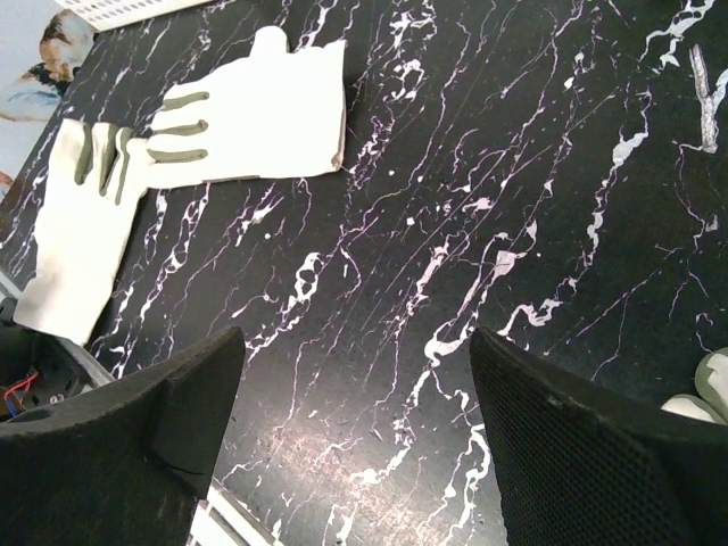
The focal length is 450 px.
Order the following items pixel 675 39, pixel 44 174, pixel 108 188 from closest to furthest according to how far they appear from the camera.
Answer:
pixel 675 39, pixel 108 188, pixel 44 174

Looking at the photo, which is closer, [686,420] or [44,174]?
[686,420]

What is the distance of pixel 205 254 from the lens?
0.434 m

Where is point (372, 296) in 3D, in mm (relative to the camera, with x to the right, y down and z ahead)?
(6, 14, 346)

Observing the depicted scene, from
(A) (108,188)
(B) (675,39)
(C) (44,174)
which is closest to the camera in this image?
(B) (675,39)

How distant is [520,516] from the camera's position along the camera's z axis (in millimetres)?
102

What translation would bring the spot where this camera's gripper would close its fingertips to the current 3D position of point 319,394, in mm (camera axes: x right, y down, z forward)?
(-33, 70, 193)

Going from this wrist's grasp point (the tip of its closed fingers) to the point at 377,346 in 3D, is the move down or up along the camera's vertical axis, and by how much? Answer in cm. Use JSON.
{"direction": "down", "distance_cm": 3.1}

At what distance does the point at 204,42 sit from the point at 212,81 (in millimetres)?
94

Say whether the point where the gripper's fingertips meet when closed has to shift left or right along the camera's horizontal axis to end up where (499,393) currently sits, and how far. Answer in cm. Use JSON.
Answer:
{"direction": "right", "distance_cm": 3.8}

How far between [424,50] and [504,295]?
232 millimetres

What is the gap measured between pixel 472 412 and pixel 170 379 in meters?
0.237

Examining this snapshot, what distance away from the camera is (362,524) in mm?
302

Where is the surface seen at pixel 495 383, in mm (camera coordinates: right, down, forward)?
(35, 29, 121)

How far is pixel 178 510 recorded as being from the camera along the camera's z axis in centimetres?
9.6

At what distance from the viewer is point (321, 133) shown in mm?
396

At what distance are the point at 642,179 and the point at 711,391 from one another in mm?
135

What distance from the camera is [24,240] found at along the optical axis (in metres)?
0.579

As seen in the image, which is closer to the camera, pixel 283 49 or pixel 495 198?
pixel 495 198

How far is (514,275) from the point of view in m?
0.305

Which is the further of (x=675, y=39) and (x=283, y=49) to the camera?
(x=283, y=49)

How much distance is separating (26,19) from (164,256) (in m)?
0.474

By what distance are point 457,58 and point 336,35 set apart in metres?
0.138

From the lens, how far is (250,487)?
1.134 feet

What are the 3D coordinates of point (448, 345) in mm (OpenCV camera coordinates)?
(58, 47, 311)

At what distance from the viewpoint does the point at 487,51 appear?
0.362m

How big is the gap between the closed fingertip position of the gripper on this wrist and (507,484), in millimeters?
63
